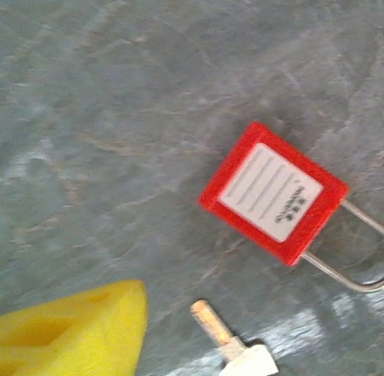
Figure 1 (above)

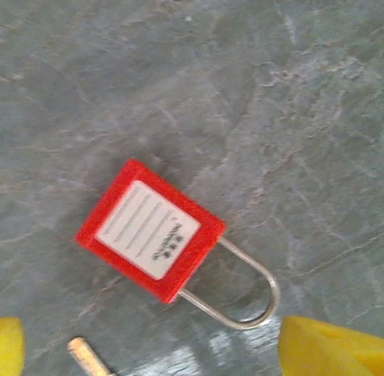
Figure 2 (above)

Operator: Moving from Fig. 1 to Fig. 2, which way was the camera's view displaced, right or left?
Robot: right
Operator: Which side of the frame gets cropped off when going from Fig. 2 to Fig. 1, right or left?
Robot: right
